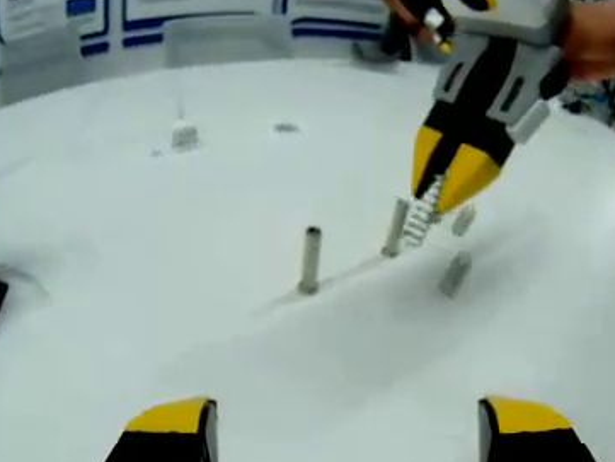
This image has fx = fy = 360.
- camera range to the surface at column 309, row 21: 217 cm.
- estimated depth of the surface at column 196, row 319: 25 cm.
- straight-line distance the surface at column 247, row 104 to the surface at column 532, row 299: 58 cm.
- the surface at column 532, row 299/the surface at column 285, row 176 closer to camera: The surface at column 532, row 299.
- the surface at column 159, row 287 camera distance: 27 cm.
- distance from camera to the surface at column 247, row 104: 65 cm.
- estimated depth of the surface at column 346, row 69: 104 cm.
